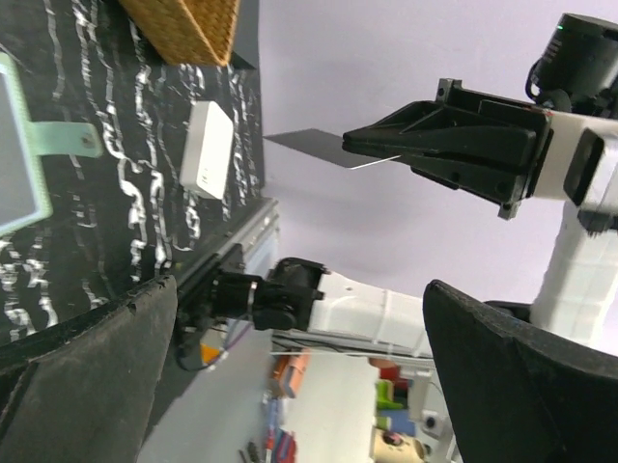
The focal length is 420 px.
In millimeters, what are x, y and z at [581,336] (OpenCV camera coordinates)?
(283, 109, 431)

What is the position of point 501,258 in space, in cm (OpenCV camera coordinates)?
(34.8, 4.8, 75.5)

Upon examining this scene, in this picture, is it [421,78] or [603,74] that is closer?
[603,74]

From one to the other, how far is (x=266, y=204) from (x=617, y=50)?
568mm

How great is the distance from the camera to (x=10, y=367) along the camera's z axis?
68 millimetres

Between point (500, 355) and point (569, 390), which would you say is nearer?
point (569, 390)

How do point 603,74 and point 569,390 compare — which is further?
point 603,74

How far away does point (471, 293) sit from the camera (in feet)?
2.622

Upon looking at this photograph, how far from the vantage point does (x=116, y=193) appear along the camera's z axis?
0.360 metres

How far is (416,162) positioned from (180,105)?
0.280 m

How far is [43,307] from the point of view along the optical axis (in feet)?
0.960

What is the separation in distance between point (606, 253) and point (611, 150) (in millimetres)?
199

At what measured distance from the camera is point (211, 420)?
0.598 m

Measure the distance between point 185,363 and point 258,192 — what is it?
328mm

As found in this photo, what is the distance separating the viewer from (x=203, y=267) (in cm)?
52.9

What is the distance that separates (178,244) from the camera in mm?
473

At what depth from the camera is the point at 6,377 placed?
0.210 feet

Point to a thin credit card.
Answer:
[308, 143]
